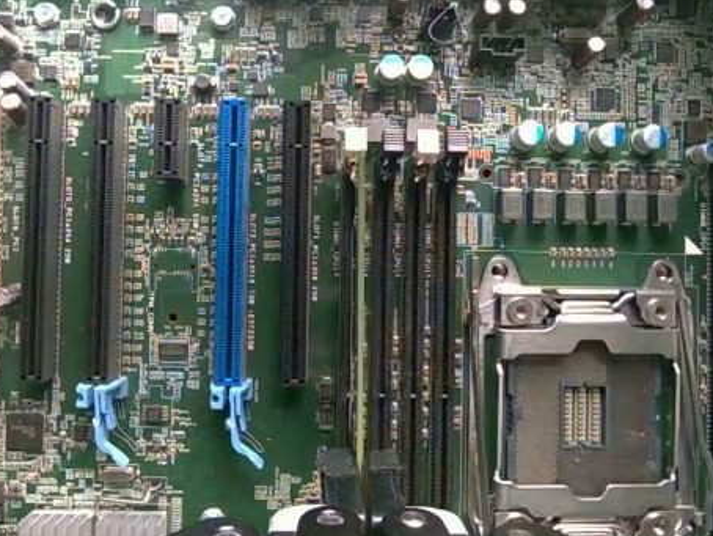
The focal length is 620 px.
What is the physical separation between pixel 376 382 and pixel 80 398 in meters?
0.093

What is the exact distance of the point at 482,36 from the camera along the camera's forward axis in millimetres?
199

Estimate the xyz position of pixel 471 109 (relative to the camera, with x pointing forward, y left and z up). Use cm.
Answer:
(20.8, -3.9, 5.4)

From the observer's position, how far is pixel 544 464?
8.26 inches

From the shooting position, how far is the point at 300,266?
0.201 meters

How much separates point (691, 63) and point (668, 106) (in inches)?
0.68

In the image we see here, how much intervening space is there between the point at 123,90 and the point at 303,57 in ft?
0.202

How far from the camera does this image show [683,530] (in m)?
0.212

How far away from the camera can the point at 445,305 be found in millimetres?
207

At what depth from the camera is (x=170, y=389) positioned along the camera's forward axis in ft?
0.667

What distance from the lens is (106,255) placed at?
0.643ft

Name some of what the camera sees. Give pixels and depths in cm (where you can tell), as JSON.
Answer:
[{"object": "cpu socket", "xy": [585, 406], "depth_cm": 21.1}, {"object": "thin green ram", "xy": [360, 323]}]

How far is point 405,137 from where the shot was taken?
0.203 m

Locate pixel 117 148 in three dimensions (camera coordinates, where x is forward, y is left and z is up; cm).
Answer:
(19.6, 7.8, 3.9)

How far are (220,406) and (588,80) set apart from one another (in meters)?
0.163
